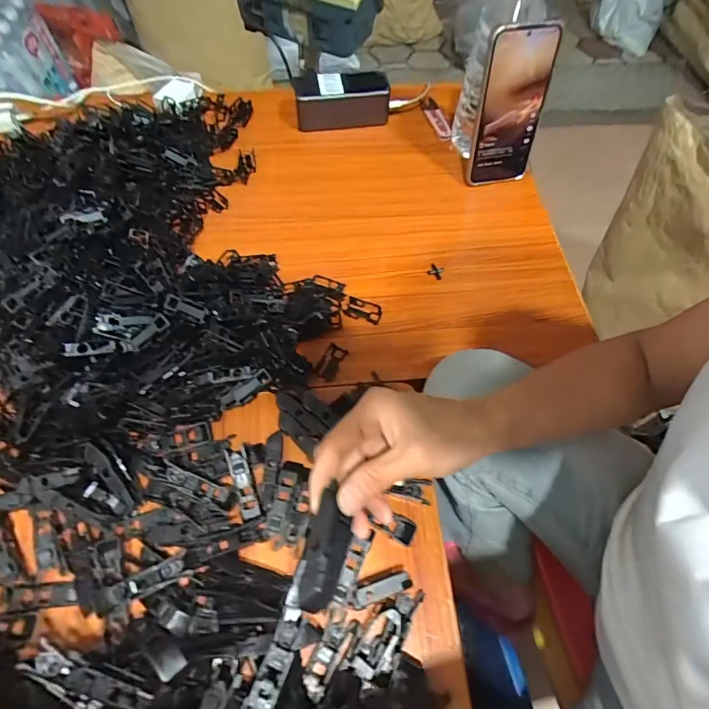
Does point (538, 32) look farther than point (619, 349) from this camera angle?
Yes

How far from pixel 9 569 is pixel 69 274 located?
24.9 centimetres

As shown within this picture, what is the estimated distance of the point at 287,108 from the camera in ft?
2.053

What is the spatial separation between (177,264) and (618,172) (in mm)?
1649

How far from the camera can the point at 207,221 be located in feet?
1.690

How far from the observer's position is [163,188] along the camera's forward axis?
505mm

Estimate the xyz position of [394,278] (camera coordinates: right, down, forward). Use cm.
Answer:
(4.6, -8.6, 48.5)

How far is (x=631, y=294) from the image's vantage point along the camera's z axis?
2.316 ft

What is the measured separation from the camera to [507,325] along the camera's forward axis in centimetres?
46.0

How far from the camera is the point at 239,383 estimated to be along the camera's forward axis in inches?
15.35

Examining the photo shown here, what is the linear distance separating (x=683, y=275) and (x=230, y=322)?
62.8 cm

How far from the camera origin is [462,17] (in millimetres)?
1930

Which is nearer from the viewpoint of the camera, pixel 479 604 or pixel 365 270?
pixel 365 270

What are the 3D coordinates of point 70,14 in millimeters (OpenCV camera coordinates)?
(-913, -1093, 1381)

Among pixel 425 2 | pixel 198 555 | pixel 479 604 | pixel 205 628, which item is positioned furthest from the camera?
pixel 425 2

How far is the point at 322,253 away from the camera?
19.70 inches

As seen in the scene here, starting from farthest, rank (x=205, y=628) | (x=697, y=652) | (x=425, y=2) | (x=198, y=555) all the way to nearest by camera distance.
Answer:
(x=425, y=2) → (x=198, y=555) → (x=205, y=628) → (x=697, y=652)

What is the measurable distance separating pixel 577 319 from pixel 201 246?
1.397 ft

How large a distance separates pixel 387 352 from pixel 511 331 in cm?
13.6

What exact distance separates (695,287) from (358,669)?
25.72 inches

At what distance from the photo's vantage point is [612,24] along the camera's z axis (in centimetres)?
170.6

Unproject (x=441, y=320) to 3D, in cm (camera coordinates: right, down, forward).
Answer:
(9.4, -3.7, 46.0)

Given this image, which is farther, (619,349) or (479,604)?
(479,604)
